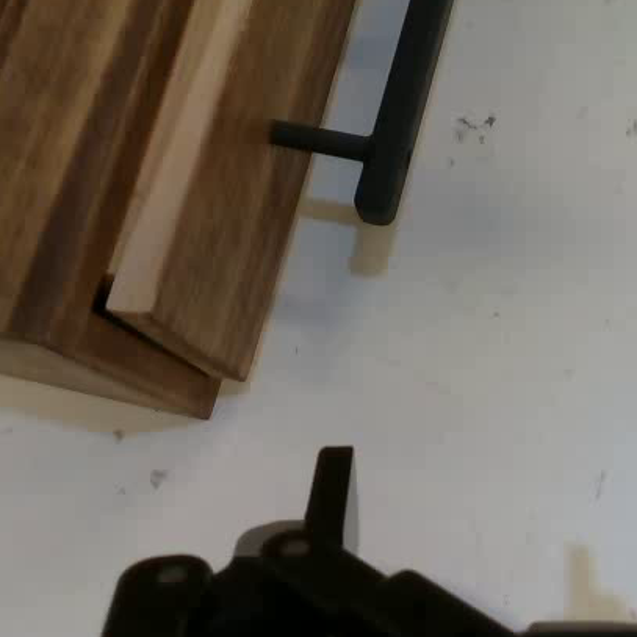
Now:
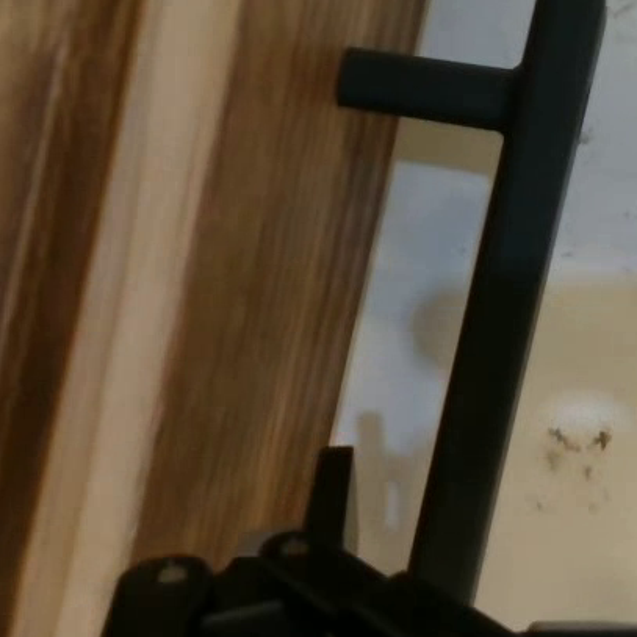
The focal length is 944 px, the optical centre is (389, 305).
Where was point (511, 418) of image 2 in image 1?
[442, 18]
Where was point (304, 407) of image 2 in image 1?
[315, 64]
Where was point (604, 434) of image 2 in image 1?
[492, 117]
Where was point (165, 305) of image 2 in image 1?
out of view
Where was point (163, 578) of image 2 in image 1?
on the gripper
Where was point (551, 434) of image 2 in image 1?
[460, 120]
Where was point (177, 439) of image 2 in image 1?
out of view
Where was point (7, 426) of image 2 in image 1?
out of view
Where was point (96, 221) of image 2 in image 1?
out of view
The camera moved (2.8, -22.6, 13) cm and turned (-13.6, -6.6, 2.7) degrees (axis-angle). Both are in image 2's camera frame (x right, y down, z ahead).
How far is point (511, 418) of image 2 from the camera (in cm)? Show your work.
In image 1: (442, 18)
Lens distortion: small
Corrected for the turn = (442, 18) rotated by (13.6, 6.6, -2.7) degrees = (544, -263)
Disparity in y = -263 − 418 = -681 px
Pixels from centre = -263 − 305 = -568 px
Depth = (focal length × move down − pixels from centre × move ahead) / disparity = (944 × (-22.6) − (-568) × 13) / (-681) = (-21334.4 − (-7384)) / (-681) = -13950.4 / (-681) = 20.5 cm
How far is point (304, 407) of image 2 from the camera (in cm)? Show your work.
In image 1: (315, 64)
Lens distortion: small
Corrected for the turn = (315, 64) rotated by (13.6, 6.6, -2.7) degrees = (405, -192)
Disparity in y = -192 − 407 = -599 px
Pixels from centre = -192 − 305 = -497 px
Depth = (focal length × move down − pixels from centre × move ahead) / disparity = (944 × (-22.6) − (-497) × 13) / (-599) = (-21334.4 − (-6461)) / (-599) = -14873.4 / (-599) = 24.8 cm
